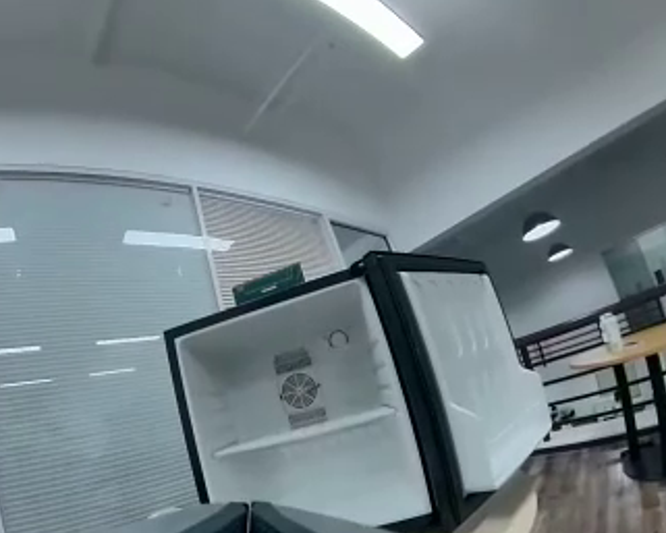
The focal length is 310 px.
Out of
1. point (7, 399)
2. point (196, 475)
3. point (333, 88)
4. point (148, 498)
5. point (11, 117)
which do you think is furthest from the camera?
point (333, 88)

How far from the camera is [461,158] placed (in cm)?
311.9

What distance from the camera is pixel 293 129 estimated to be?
3.076 meters

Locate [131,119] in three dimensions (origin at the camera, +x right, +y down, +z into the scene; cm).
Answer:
(-123.8, -104.9, 179.9)

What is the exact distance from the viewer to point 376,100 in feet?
10.217

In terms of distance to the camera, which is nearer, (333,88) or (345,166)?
(333,88)

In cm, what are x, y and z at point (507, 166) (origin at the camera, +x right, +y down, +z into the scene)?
(155.2, -92.4, 282.3)

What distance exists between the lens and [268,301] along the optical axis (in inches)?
22.27

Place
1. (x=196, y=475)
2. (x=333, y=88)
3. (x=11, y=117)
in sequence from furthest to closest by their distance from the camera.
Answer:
(x=333, y=88) → (x=11, y=117) → (x=196, y=475)

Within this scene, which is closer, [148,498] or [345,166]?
[148,498]

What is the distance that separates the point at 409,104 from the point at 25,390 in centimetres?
374.2

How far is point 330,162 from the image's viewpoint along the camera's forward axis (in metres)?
3.296

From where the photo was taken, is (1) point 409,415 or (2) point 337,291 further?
(2) point 337,291

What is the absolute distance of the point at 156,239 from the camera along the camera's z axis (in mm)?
1502

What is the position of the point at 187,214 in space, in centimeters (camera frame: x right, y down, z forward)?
(-82.1, -33.3, 173.3)

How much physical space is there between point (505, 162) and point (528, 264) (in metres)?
1.947

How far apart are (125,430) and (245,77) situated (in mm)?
2814

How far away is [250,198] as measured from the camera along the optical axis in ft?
7.136

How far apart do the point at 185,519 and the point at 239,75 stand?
10.176ft

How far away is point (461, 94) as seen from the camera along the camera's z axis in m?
3.075

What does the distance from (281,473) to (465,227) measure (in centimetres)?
305.8

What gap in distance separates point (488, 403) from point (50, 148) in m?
2.158

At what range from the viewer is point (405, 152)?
3.509 m
